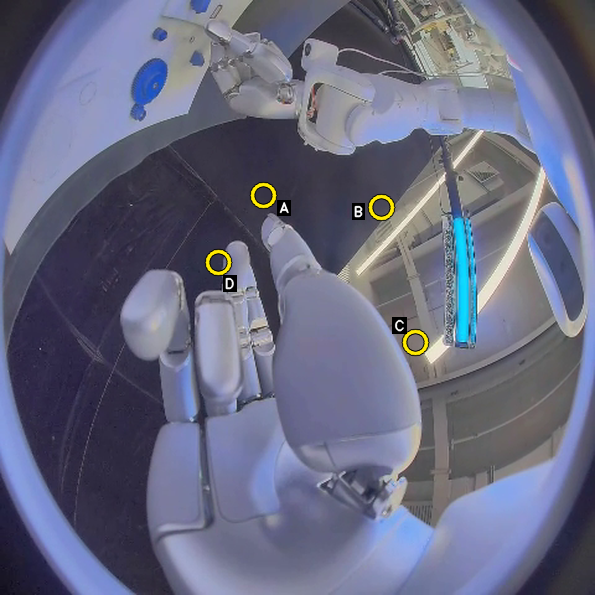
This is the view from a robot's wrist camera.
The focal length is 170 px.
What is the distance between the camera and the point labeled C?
Around 215.8 cm
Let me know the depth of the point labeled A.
Around 89.1 cm
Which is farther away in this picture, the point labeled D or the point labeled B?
The point labeled B
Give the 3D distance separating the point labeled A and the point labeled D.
Around 40.2 cm
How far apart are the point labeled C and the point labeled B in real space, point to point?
Around 197.5 cm
